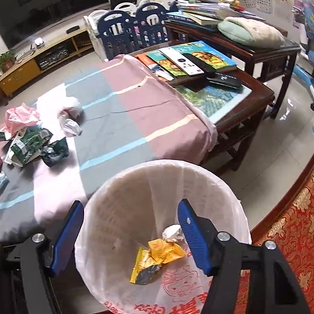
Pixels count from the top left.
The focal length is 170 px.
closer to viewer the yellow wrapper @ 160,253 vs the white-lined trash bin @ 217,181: white-lined trash bin
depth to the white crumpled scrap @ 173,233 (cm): 37.9
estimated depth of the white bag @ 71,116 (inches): 15.5
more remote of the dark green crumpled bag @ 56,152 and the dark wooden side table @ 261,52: dark wooden side table
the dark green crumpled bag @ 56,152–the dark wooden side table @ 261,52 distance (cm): 68.4
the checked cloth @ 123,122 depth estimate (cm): 39.9
